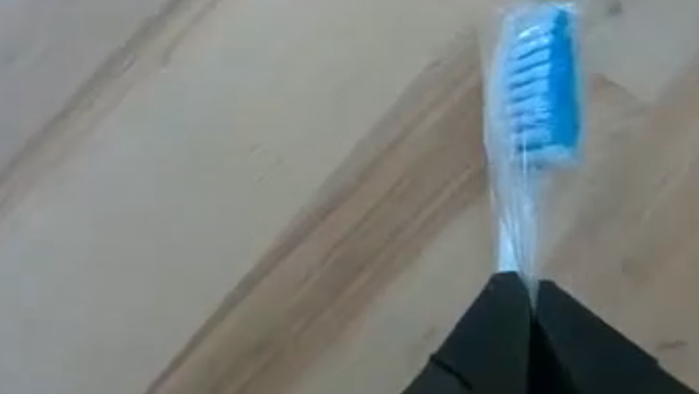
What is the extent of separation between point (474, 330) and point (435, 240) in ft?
0.158

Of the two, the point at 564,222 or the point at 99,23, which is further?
the point at 99,23

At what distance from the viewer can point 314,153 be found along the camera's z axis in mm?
141

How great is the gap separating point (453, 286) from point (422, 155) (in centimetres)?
2.8

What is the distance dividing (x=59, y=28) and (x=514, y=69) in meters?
0.101

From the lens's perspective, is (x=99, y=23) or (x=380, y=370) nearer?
(x=380, y=370)

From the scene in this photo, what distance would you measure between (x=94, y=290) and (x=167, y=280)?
0.56 inches

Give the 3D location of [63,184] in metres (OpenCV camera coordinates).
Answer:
(-0.057, -0.003, 0.148)

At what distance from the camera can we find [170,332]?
0.441ft

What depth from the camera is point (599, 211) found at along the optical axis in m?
0.127

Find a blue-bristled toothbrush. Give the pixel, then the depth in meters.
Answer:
(533, 99), 0.132 meters

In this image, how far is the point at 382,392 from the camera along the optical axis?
0.407 feet

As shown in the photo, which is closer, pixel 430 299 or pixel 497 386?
pixel 497 386

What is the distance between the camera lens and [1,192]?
15.0cm

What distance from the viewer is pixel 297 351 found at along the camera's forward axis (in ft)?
0.423

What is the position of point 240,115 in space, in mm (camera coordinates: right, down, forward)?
(-22, -17, 147)

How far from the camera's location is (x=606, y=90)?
13.5 centimetres

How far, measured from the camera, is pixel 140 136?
5.86 inches
